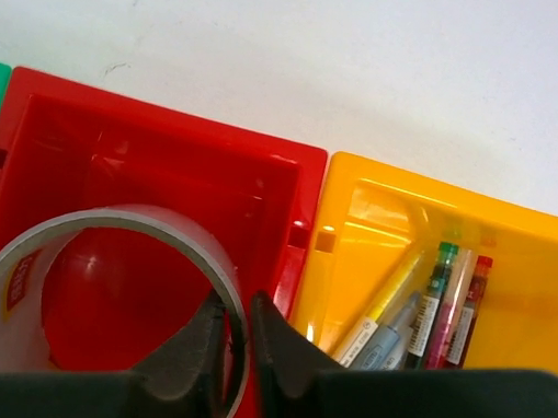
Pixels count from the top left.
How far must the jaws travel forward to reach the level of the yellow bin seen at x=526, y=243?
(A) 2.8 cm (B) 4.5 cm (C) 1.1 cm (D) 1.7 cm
A
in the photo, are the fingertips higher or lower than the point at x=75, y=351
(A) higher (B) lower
A
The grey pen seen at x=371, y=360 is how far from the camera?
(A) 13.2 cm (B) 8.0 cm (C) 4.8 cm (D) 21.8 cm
D
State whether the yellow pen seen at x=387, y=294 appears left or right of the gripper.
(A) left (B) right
B
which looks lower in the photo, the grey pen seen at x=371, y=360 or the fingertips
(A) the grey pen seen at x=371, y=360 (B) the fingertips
A
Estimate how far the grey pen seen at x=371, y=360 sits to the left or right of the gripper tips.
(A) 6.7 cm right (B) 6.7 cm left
A
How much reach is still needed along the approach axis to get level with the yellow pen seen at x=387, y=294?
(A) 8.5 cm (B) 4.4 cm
B
